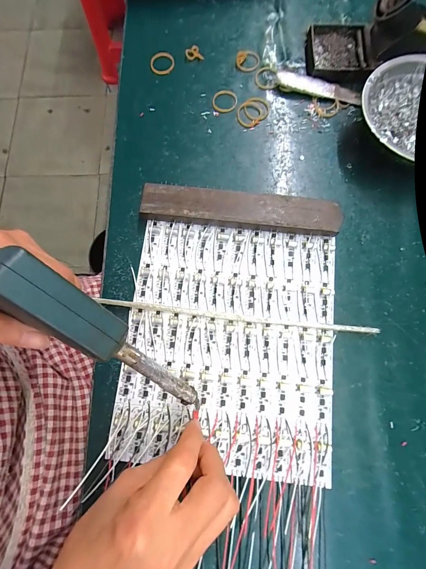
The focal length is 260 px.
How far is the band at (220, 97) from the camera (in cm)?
30.4
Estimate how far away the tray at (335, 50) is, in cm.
30.3
